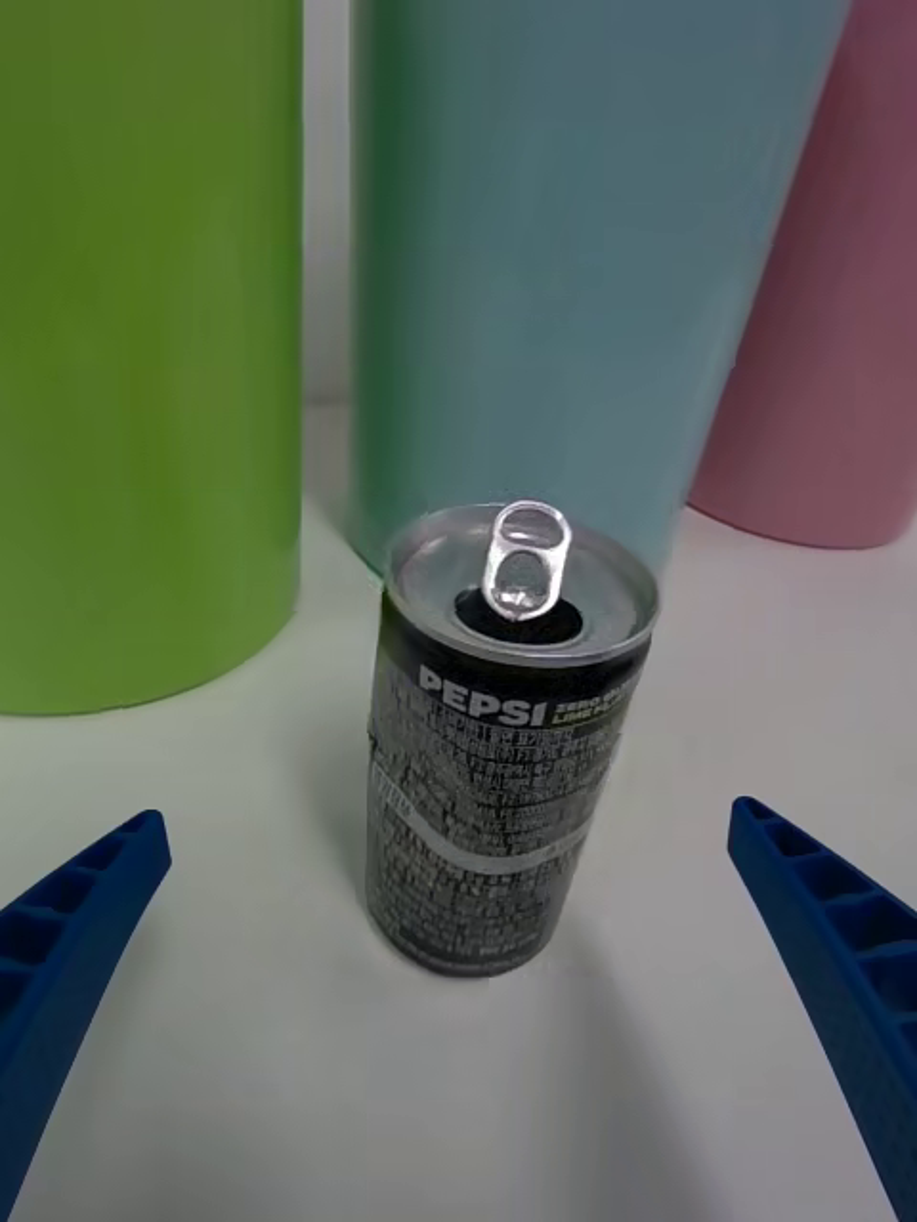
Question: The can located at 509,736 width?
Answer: 50 millimeters

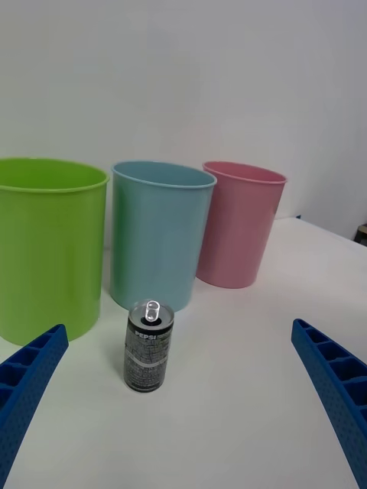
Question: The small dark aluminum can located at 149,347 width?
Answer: 51 millimeters

